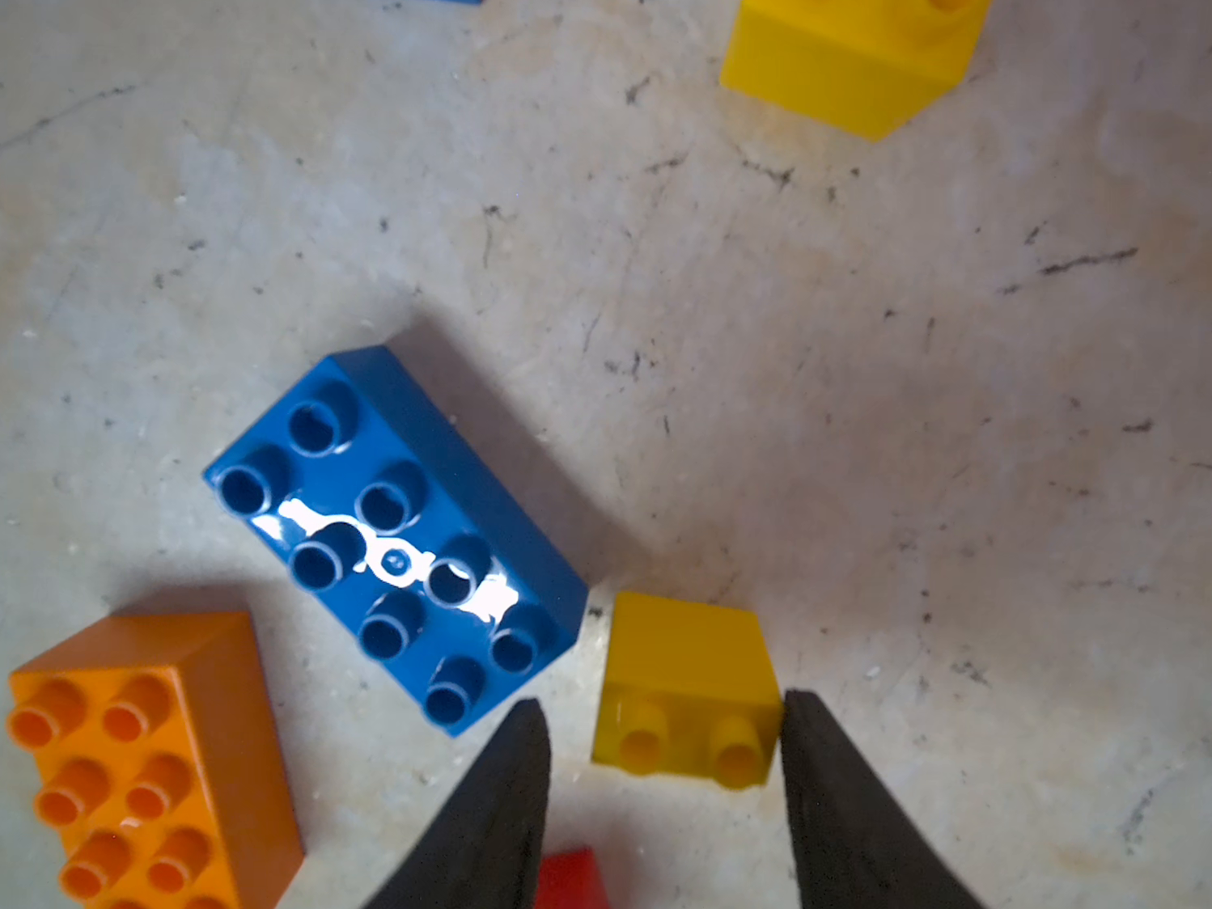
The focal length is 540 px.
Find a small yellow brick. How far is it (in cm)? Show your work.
Pixel: (684, 678)
Edges: (603, 679), (782, 706)
Apparent size = sqrt((782 - 603)^2 + (706 - 679)^2) = 181 px
Physical size ≈ 2.9 cm
Distance = focal length * physical size / apparent size = 540 * 2.9 / 181 = 8.7 cm
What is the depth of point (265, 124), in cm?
10.0
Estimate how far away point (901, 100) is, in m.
0.084
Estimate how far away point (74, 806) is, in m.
0.106
